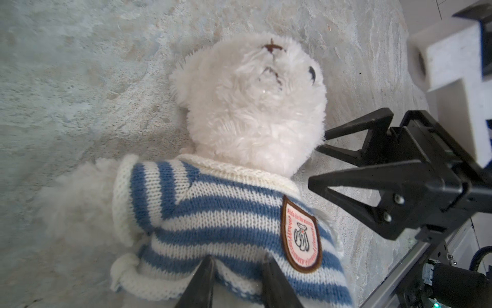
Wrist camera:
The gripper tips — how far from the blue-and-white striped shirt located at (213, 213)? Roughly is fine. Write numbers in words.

one inch

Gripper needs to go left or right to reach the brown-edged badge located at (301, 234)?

right

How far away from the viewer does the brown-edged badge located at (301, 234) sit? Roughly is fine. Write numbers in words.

four inches

